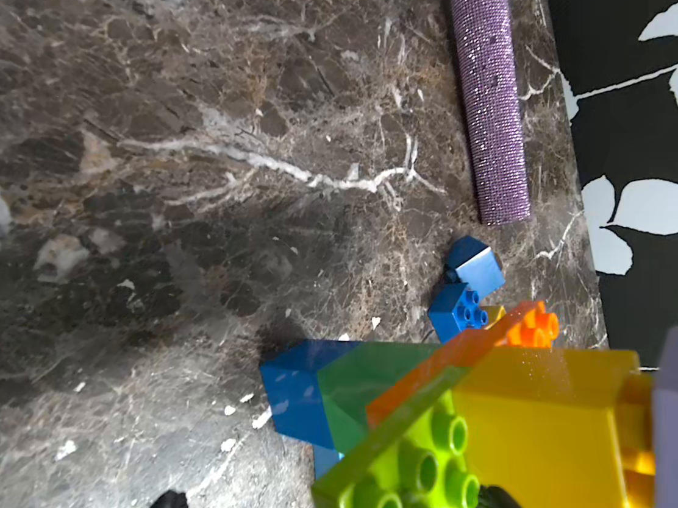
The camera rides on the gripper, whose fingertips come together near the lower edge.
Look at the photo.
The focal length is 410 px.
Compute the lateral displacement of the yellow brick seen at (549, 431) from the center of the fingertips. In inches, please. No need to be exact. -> 2 to the right
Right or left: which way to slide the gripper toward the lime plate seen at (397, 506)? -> right
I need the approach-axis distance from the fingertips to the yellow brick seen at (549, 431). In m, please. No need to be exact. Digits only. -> 0.01
